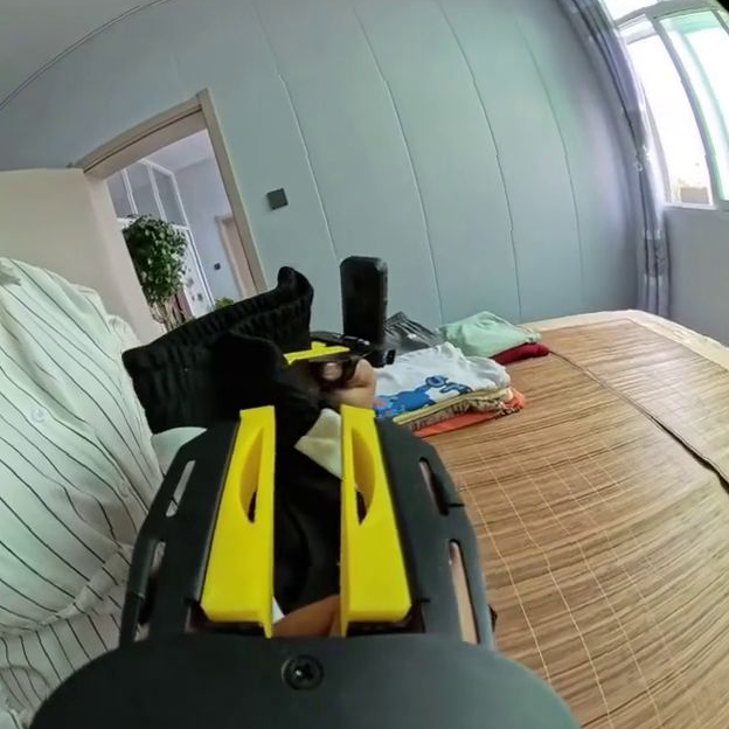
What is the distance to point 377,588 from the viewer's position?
5.8 centimetres

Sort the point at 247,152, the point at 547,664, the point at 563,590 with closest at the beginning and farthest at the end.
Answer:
the point at 547,664 → the point at 563,590 → the point at 247,152

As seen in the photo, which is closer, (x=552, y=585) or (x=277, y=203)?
(x=552, y=585)

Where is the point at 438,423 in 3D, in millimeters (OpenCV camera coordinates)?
(204, 154, 871)

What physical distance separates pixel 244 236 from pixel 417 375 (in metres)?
1.566

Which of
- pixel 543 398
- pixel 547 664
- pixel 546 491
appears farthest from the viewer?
pixel 543 398

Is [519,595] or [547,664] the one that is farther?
[519,595]

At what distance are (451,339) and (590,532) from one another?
920 millimetres

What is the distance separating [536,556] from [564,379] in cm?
72.0

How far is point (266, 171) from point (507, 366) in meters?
1.765

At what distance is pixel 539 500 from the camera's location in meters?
0.579

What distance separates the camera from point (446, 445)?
2.655ft

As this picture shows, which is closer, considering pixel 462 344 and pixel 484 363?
pixel 484 363

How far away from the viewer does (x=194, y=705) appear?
0.027 metres

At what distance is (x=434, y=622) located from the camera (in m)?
0.052

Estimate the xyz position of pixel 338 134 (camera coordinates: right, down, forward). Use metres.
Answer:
(-0.107, -1.432, 1.792)

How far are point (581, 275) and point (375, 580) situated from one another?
2751 mm

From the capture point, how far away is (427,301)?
2140 mm

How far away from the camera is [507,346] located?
1.206 m

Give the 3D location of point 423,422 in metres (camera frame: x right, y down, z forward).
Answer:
(0.159, 0.149, 0.857)

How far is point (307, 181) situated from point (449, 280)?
107.8 cm

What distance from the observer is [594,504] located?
21.05 inches

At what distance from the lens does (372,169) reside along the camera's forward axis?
1878 mm
